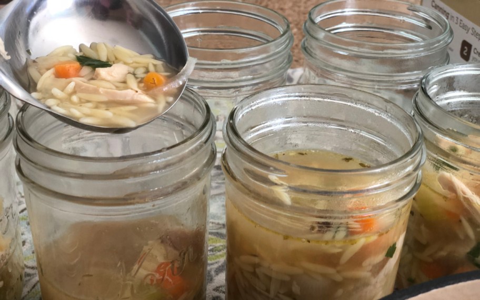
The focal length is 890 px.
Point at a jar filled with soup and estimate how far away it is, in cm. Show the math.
Location: (119, 204)
Edges: (26, 202), (206, 204)
Size in pixels = sqrt((206 - 26)^2 + (204 - 202)^2) = 180 px
Real size: about 7.8 cm
Depth = focal length * real size / size in pixels = 890 * 7.8 / 180 = 38.6 cm
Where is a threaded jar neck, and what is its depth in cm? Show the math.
Location: (326, 133)
Edges: (223, 135), (422, 156)
Size in pixels = sqrt((422 - 223)^2 + (156 - 135)^2) = 200 px
Real size: about 9.1 cm
Depth = focal length * real size / size in pixels = 890 * 9.1 / 200 = 40.5 cm
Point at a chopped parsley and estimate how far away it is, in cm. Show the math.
Location: (92, 62)
Edges: (77, 59), (111, 66)
Size in pixels = sqrt((111 - 77)^2 + (66 - 59)^2) = 35 px
Real size: about 1.6 cm
Depth = focal length * real size / size in pixels = 890 * 1.6 / 35 = 40.7 cm
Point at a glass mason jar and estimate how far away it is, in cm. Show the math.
Location: (318, 193)
Edges: (289, 298), (346, 88)
Size in pixels = sqrt((346 - 289)^2 + (298 - 88)^2) = 218 px
Real size: about 9.3 cm
Depth = focal length * real size / size in pixels = 890 * 9.3 / 218 = 38.0 cm
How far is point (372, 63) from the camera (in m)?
0.494
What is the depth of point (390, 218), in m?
0.375
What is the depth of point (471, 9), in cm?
51.0
